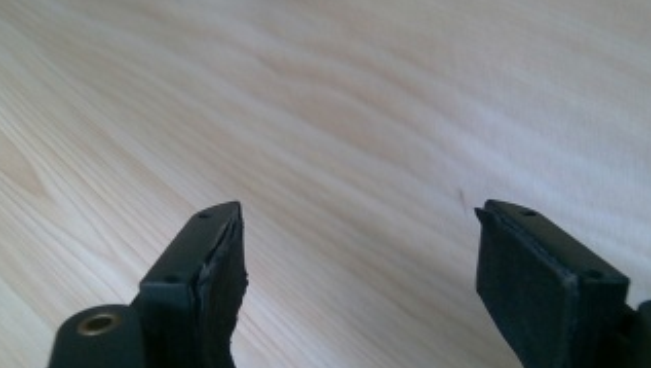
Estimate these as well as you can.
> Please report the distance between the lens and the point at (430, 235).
16.7 centimeters
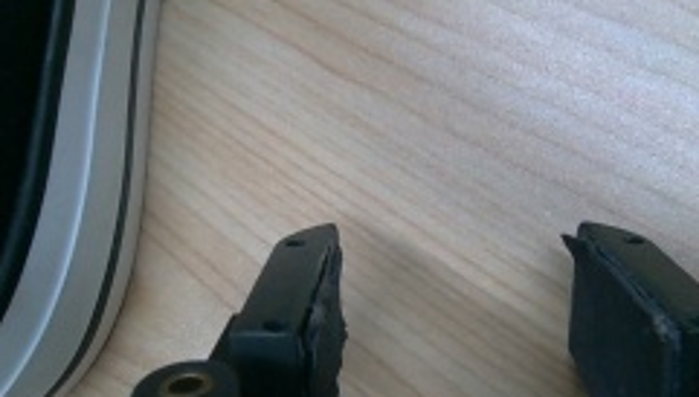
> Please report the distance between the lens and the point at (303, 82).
12.2 centimeters
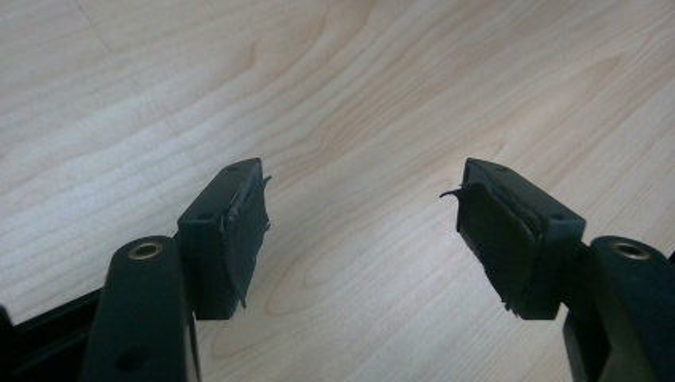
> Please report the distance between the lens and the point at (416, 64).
22.3 centimeters
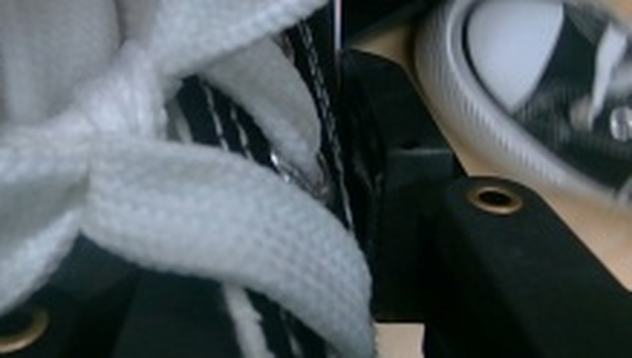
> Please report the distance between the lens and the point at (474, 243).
7.3 centimeters
